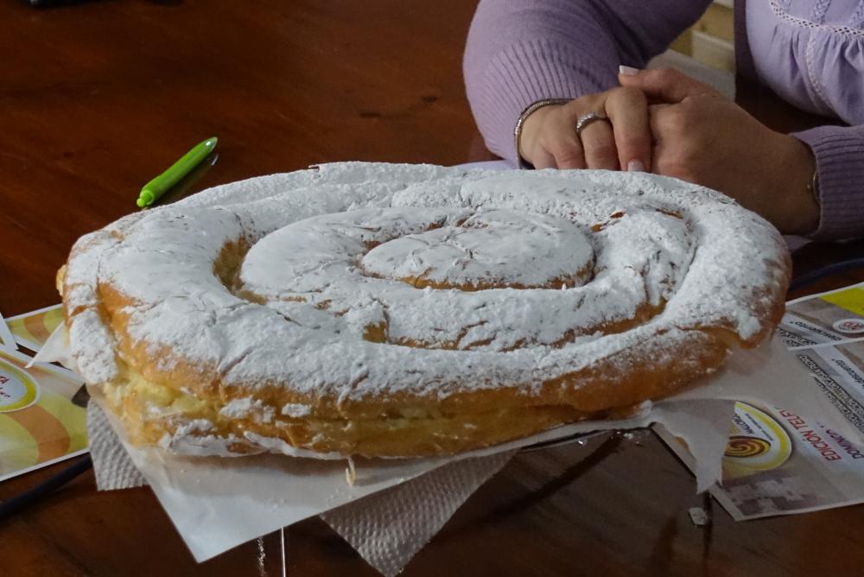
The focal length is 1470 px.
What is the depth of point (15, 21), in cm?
118.5
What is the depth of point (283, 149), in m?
0.960
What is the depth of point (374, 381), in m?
0.611
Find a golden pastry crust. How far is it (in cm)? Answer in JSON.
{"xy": [395, 319], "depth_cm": 63.9}
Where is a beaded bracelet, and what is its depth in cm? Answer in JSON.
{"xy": [523, 122], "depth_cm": 96.3}
